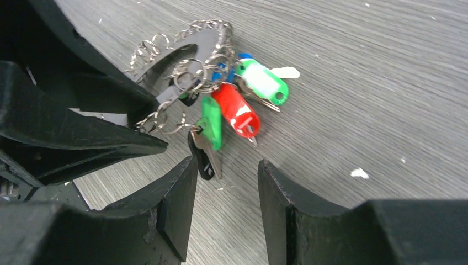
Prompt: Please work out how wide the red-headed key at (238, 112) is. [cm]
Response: It measures about 1.9 centimeters.

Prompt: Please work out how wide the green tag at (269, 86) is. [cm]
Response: It measures about 1.9 centimeters.

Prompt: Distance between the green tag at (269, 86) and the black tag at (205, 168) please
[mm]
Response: Estimated: 80 millimeters.

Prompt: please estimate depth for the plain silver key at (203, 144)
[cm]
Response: Approximately 18.1 centimeters.

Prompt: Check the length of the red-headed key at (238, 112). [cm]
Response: 4.3 centimeters or so.

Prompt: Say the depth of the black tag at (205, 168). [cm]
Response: Close to 19.0 centimeters.

